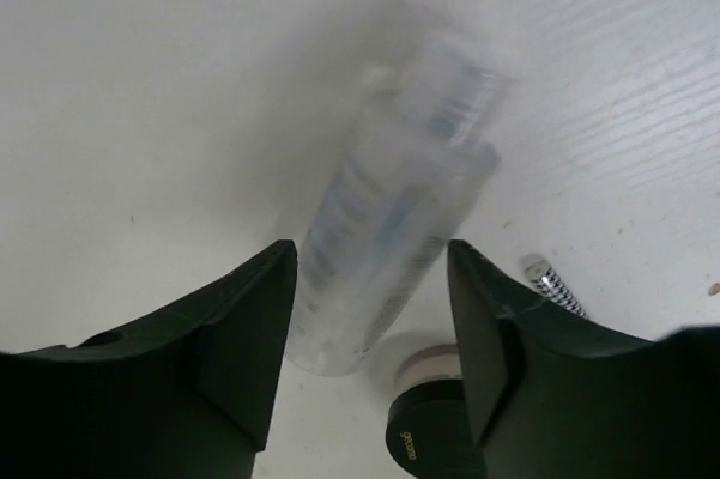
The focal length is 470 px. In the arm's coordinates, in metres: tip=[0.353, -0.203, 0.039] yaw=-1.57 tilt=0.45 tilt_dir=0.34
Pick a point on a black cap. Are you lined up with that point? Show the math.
Black cap: pixel (429, 442)
Where the gripper would land: (379, 217)
Gap right in the image: about 0.022 m
Gap up in the image: about -0.094 m
Image right, in the arm's axes = (cos(yaw), sin(yaw)) = (cos(-1.57), sin(-1.57)) = (0.001, -1.000)
Image up, in the arm's axes = (-sin(yaw), cos(yaw)) = (1.000, 0.001)
Move = gap right * image right + gap up * image up = 0.022 * (0.001, -1.000) + (-0.094) * (1.000, 0.001) = (-0.094, -0.022) m
Target = tip + move = (0.353, -0.203) + (-0.094, -0.022) = (0.259, -0.225) m
Distance to move = sqrt((-0.094)^2 + (-0.022)^2) = 0.097 m
Lined up (within 0.02 m)? 0.097 >= 0.02, so no
